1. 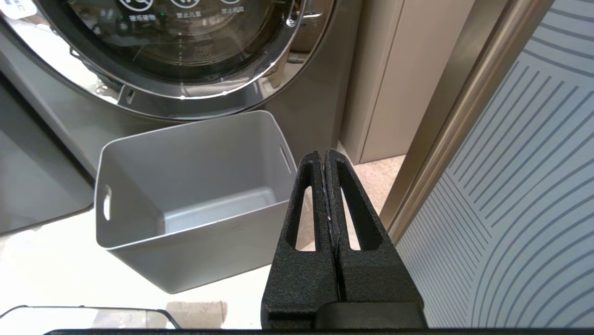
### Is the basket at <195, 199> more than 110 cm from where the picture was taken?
No

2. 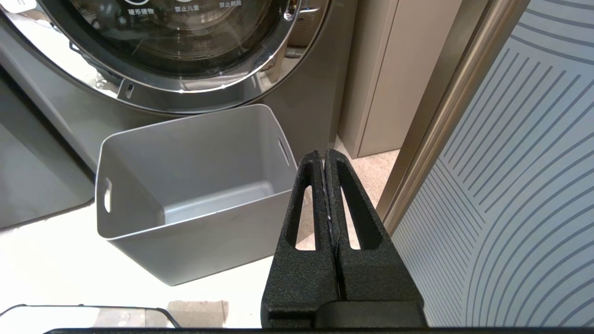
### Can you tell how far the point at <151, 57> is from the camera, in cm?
Approximately 54.7 cm

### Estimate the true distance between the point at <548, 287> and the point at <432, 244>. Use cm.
Approximately 20.0 cm

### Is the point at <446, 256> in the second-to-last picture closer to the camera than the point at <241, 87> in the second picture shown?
Yes

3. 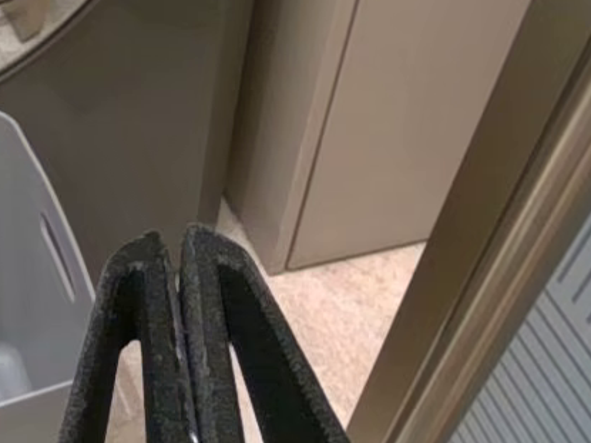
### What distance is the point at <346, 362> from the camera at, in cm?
Approximately 90.8 cm

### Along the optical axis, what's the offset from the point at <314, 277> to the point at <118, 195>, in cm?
Approximately -16.7 cm

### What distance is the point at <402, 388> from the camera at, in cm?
Approximately 54.0 cm

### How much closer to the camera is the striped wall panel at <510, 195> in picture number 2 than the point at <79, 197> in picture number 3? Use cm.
46.1 cm

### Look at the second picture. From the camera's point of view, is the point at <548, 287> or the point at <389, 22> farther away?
The point at <389, 22>

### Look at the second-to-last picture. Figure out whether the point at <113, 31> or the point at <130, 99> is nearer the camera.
The point at <113, 31>

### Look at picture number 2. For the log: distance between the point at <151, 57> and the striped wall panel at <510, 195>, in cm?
Approximately 59.6 cm

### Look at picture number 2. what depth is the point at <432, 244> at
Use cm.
Approximately 48.7 cm

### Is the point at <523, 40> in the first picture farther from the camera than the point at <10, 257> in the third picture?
No

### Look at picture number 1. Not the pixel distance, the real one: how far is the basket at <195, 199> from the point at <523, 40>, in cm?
Approximately 77.8 cm

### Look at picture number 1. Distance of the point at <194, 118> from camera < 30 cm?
No

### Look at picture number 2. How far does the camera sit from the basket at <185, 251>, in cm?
Approximately 58.6 cm

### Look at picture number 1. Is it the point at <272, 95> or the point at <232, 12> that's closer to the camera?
The point at <232, 12>

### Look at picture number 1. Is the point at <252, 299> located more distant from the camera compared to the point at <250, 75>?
Yes

